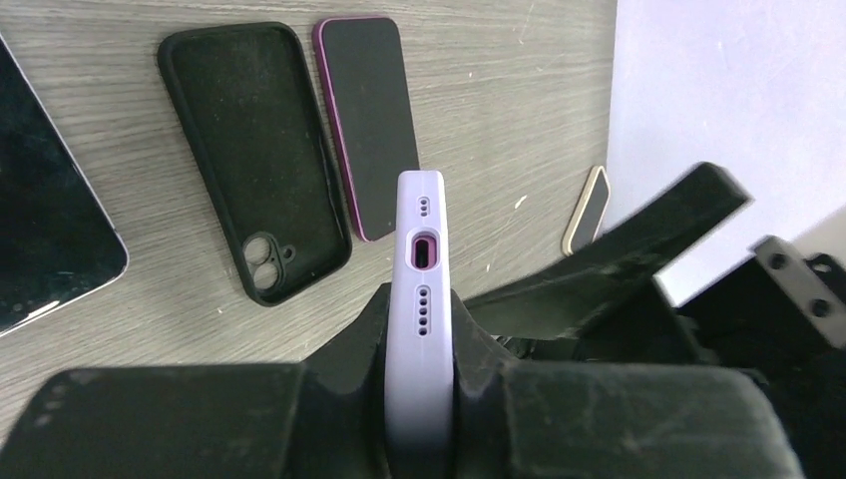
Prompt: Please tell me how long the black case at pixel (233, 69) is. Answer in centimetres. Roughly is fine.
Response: 15 centimetres

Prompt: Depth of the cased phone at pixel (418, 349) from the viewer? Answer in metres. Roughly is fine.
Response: 0.08 metres

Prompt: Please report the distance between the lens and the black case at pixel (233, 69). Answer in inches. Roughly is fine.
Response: 9 inches

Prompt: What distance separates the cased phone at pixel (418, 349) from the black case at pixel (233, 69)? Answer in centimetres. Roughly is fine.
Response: 21 centimetres

